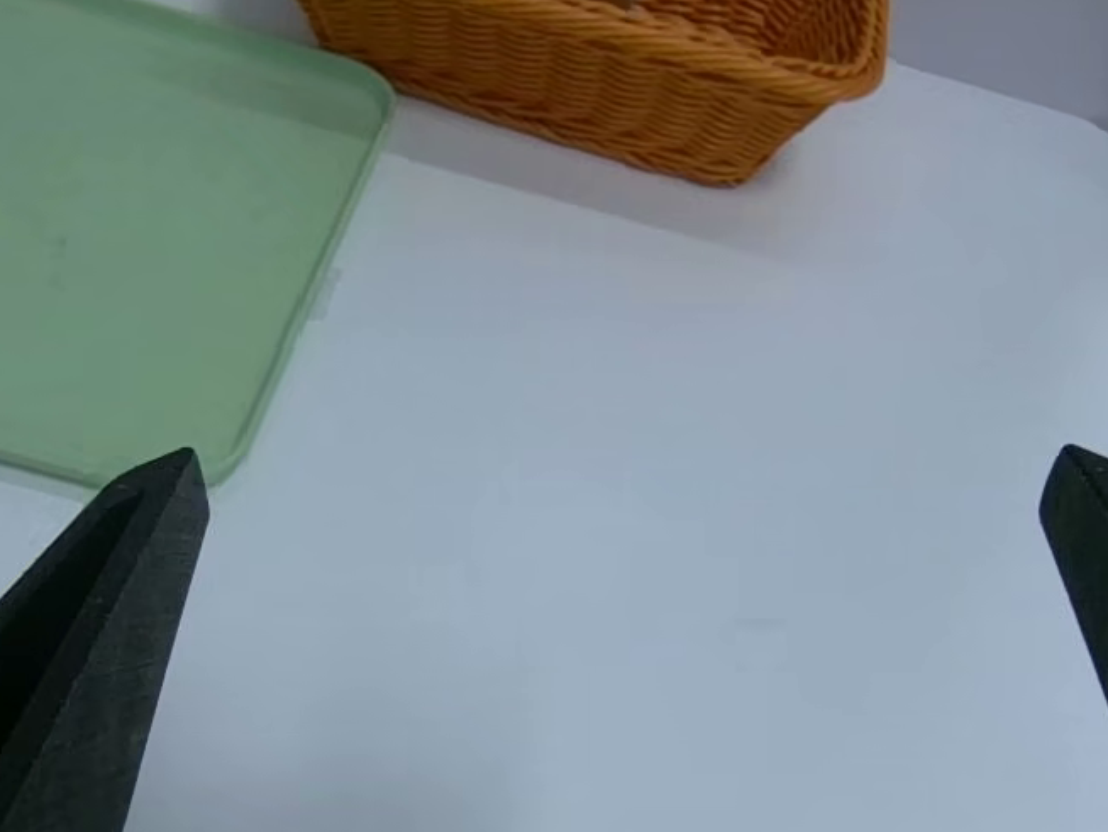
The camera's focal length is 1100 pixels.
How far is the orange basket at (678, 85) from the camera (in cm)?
50.6
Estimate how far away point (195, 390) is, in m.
0.41
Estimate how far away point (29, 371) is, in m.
0.40
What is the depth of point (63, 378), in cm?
40.5
